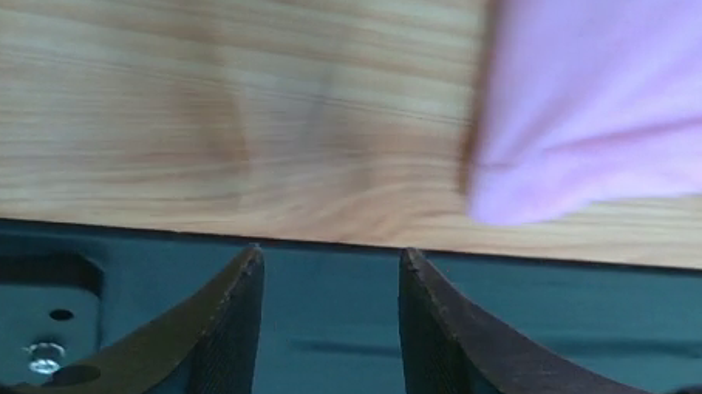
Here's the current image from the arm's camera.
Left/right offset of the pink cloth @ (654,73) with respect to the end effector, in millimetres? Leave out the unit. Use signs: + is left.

-74

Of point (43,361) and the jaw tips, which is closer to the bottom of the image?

Point (43,361).

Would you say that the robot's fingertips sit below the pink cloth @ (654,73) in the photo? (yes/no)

Yes.

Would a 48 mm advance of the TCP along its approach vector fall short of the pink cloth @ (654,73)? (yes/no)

No.

